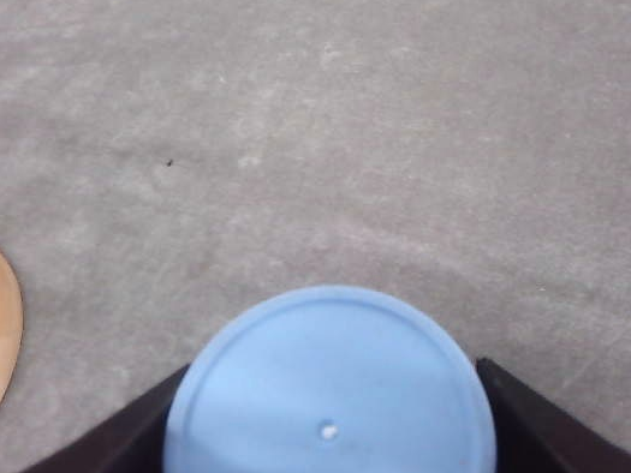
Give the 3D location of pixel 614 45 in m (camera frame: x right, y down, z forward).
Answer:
(0.168, -0.108, 0.304)

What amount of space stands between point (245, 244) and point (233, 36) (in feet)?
0.509

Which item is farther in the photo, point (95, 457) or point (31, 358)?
point (31, 358)

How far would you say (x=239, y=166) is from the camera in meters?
0.277

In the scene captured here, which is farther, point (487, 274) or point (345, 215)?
point (345, 215)

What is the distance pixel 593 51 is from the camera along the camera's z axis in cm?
30.3

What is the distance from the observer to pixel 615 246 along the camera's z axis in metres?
0.230

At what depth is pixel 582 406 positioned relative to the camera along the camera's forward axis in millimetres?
194

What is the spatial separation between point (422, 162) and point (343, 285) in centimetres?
7.9

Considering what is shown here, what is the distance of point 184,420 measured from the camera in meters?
0.093

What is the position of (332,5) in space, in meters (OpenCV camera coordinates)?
(0.011, -0.146, 0.348)

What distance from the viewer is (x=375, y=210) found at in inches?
9.97

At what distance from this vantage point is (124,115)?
1.004ft

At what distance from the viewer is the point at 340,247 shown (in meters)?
0.243

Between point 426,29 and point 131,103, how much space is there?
0.176 m

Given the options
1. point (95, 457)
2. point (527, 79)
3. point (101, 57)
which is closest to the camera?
point (95, 457)

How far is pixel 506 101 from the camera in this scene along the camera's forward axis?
0.286 m

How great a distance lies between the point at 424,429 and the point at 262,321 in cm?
3.6

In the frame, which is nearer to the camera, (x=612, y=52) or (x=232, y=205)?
(x=232, y=205)

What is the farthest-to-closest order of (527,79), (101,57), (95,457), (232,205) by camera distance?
1. (101,57)
2. (527,79)
3. (232,205)
4. (95,457)

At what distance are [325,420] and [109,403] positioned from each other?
0.492 feet

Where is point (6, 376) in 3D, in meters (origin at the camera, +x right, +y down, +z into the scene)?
(-0.122, 0.056, 0.220)

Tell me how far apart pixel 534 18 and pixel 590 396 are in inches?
9.04
